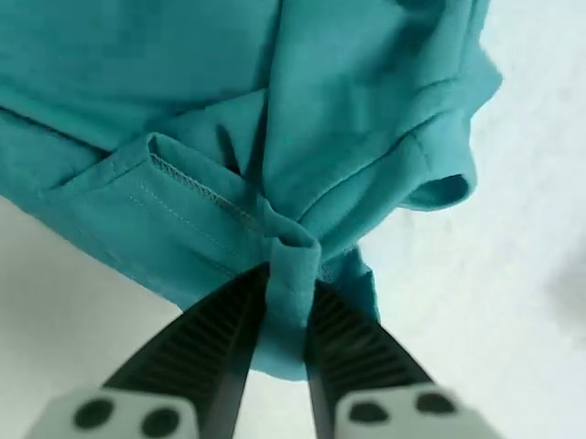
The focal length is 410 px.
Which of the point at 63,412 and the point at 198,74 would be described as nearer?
the point at 63,412

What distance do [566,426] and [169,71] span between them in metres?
0.247

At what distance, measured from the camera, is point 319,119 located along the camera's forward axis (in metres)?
0.148

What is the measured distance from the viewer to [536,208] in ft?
0.599

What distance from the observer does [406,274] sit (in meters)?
0.189

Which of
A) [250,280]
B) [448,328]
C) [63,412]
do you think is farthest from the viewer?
[448,328]

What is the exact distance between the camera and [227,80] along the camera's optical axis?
15.7 cm

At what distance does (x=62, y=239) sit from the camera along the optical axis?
184mm

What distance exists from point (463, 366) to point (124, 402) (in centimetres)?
17.0

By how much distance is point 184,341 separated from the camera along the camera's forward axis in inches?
3.75

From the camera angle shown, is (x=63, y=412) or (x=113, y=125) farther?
(x=113, y=125)

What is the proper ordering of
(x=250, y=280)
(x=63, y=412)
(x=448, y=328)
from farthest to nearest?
(x=448, y=328) > (x=250, y=280) > (x=63, y=412)

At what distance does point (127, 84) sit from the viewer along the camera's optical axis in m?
0.158

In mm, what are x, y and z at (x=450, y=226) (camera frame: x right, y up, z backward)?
(66, -3, -184)

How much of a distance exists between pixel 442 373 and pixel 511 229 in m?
0.076

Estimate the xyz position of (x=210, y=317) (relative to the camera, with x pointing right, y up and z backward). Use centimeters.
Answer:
(-2.4, -2.5, -10.5)

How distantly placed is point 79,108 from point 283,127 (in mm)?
80

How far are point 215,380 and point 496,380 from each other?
165 mm

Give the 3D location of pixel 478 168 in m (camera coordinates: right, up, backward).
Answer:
(0.076, 0.022, -0.179)

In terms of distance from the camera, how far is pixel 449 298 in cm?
19.1

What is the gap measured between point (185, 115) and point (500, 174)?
13.3 cm

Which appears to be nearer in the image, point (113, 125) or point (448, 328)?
point (113, 125)

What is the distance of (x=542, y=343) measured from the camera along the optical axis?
7.71 inches
